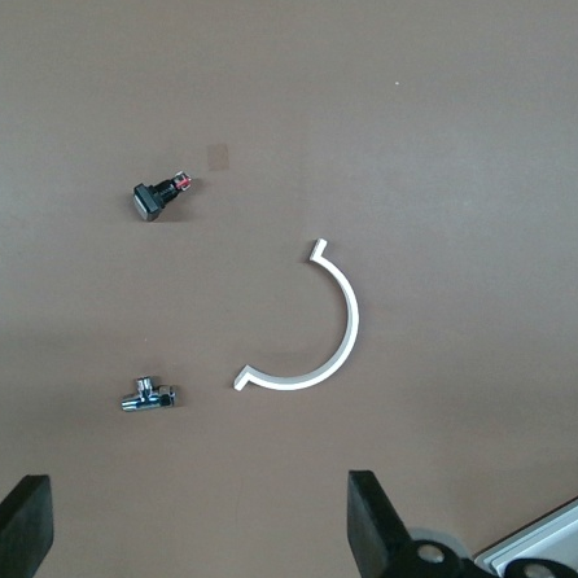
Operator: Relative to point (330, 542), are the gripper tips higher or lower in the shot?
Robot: In the shot, the gripper tips appear higher than point (330, 542).
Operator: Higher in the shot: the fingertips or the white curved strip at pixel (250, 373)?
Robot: The white curved strip at pixel (250, 373) is higher in the shot.
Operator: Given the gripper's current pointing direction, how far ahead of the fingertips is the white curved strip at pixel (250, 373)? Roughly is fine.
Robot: Roughly 40 centimeters.
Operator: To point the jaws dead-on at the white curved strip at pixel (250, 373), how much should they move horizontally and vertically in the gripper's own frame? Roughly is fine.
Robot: Go 3 centimeters to the right and 6 centimeters down.
